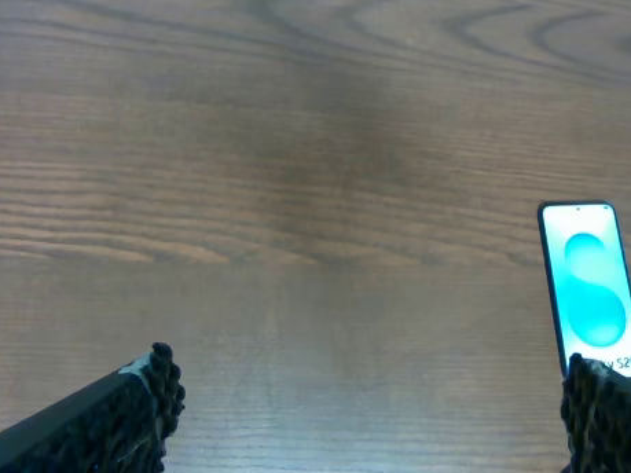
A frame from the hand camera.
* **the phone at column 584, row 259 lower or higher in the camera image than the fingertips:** Higher
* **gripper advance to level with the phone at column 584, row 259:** 27.8 cm
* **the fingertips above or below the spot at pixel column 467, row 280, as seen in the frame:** Below
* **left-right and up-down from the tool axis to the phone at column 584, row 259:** Right: 18.8 cm and down: 13.2 cm
